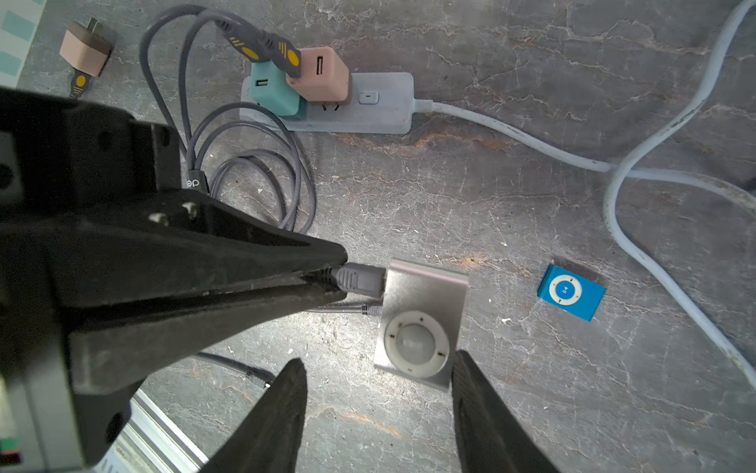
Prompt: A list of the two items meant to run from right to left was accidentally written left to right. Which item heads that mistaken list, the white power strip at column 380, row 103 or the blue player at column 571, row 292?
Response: the white power strip

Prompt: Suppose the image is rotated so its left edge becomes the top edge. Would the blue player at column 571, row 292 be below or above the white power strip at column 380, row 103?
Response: below

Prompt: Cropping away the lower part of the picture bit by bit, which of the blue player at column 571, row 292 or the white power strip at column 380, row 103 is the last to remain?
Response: the white power strip

